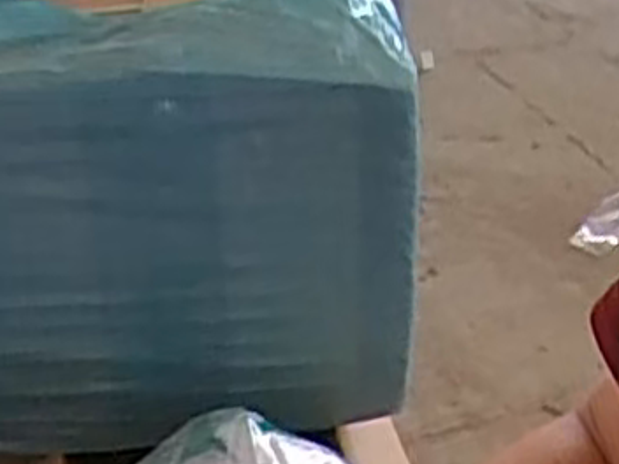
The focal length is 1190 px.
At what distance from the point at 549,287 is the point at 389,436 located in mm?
673

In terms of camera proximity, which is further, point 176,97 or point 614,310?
point 176,97

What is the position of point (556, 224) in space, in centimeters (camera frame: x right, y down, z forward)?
(39.9, -1.3, 190.9)

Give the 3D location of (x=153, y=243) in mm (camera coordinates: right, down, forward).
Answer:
(-124, 9, 948)

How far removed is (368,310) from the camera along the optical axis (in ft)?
3.401

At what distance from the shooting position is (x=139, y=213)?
0.930 m

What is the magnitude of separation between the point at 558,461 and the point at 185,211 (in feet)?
1.966

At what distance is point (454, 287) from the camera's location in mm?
1699

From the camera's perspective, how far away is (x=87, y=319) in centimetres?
97.4

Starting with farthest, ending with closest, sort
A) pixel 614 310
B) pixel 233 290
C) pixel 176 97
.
pixel 233 290 → pixel 176 97 → pixel 614 310

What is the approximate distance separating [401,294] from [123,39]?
12.94 inches

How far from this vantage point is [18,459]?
1062mm

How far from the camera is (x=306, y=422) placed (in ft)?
3.553

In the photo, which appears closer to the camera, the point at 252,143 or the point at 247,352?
the point at 252,143

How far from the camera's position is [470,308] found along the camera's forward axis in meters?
1.639

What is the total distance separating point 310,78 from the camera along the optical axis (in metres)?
0.901

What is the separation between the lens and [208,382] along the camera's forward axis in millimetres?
1025

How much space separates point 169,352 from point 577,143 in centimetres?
135.2

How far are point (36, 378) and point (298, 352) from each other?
0.222m

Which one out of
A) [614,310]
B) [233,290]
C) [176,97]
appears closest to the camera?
[614,310]

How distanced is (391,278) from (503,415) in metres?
0.515

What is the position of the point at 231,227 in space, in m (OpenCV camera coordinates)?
(-0.063, -0.004, 0.955)
